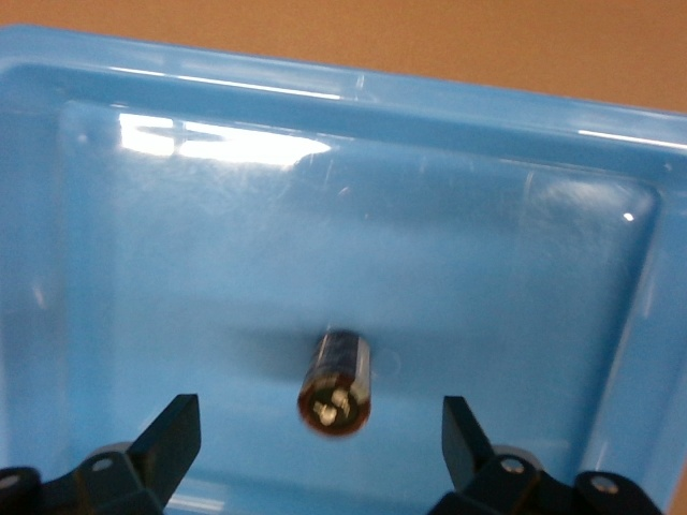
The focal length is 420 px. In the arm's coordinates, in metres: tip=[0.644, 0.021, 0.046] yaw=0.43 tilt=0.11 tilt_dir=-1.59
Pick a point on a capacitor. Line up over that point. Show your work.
Capacitor: pixel (336, 381)
Going straight down, the gripper lands at: (321, 417)
Error right in the image ≈ 0.007 m
Error up in the image ≈ 0.015 m
Image right, in the arm's axes = (cos(yaw), sin(yaw)) = (cos(0.43), sin(0.43)) = (0.909, 0.417)
Image up, in the arm's axes = (-sin(yaw), cos(yaw)) = (-0.417, 0.909)
Move = error right × image right + error up × image up = 0.007 × (0.909, 0.417) + 0.015 × (-0.417, 0.909) = (0.000, 0.017) m
Goal = tip + move = (0.644, 0.021) + (0.000, 0.017) = (0.644, 0.038) m
Length of the move = √(0.000² + 0.017²) = 0.017 m
Lined up before moving (within 0.02 m)? 0.017 < 0.02, so yes
